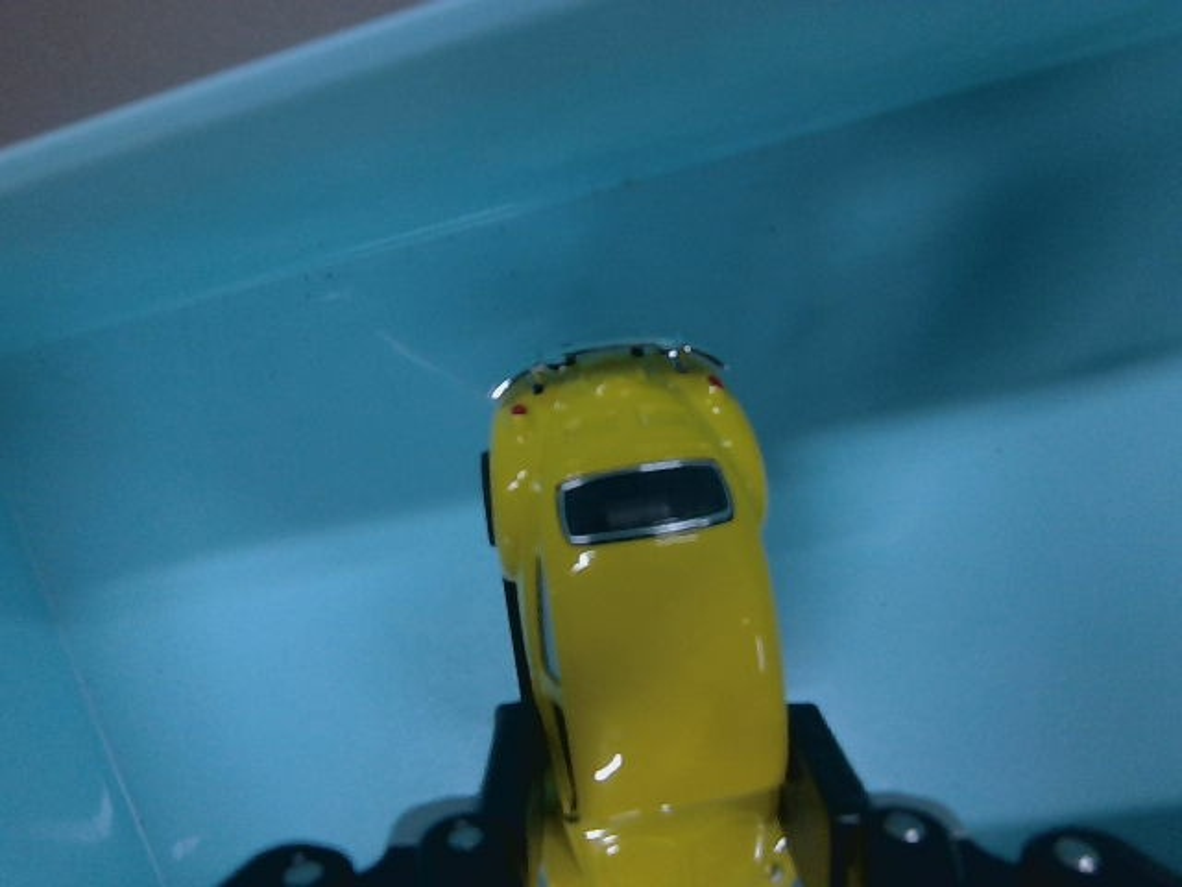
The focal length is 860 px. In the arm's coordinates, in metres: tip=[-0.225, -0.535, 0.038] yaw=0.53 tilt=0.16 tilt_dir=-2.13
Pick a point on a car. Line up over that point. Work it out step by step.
Car: at (625, 485)
Going straight down, the gripper lands at: (657, 752)
Error right in the picture ≈ -0.003 m
Error up in the picture ≈ 0.056 m
Picture right, in the arm's axes = (cos(yaw), sin(yaw)) = (cos(0.53), sin(0.53)) = (0.863, 0.506)
Picture up, in the arm's axes = (-sin(yaw), cos(yaw)) = (-0.506, 0.863)
Move = error right · picture right + error up · picture up = -0.003 · (0.863, 0.506) + 0.056 · (-0.506, 0.863) = (-0.031, 0.047) m
Target = tip + move = (-0.225, -0.535) + (-0.031, 0.047) = (-0.256, -0.488) m
Length of the move = √((-0.031)² + 0.047²) = 0.056 m
Lined up before the move (within 0.02 m)? 0.056 ≥ 0.02, so no
